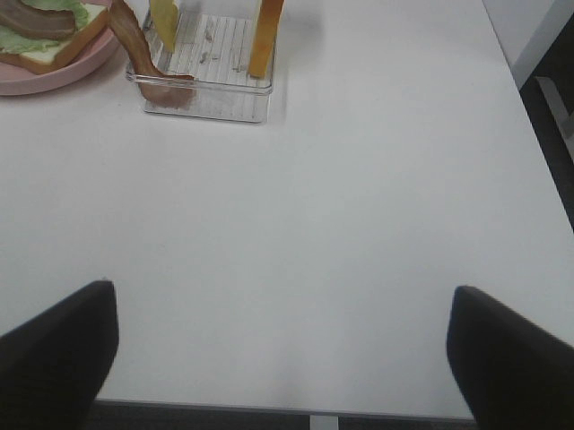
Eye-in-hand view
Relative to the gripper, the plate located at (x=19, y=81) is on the left.
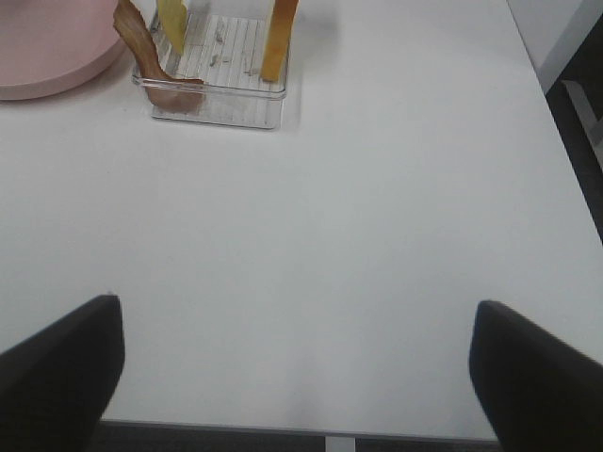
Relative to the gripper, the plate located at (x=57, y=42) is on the left.
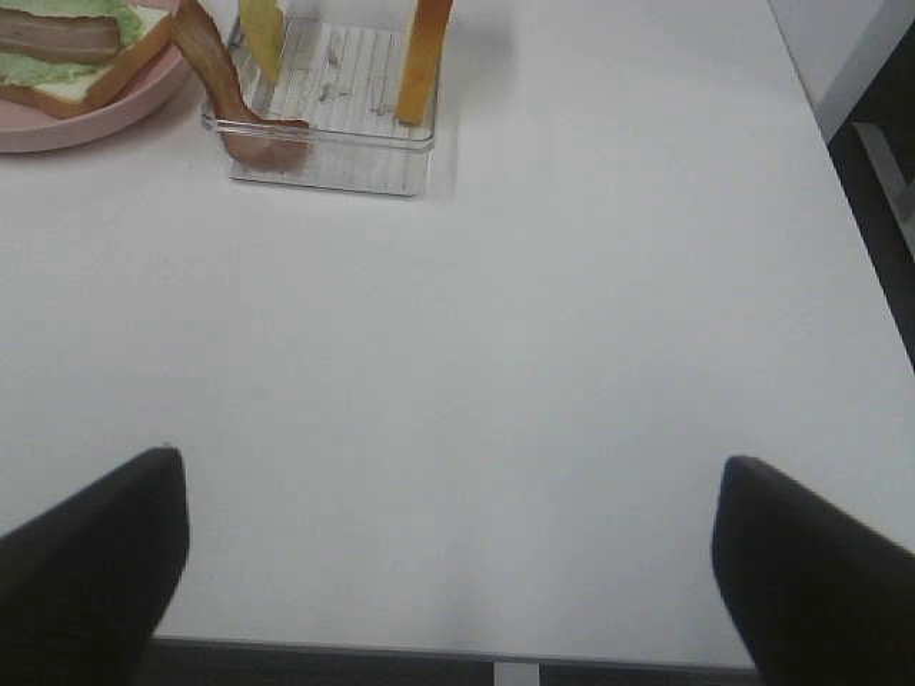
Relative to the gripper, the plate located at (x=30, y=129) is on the left.
